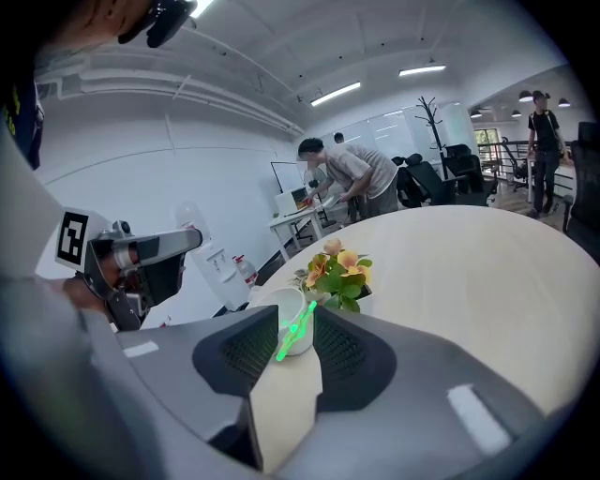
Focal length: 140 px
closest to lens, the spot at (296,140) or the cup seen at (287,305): The cup seen at (287,305)
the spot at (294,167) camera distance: 3.3 metres
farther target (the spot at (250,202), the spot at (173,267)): The spot at (250,202)
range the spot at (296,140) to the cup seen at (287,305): 4.9 metres
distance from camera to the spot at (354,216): 2.9 metres
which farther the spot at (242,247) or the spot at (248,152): The spot at (248,152)
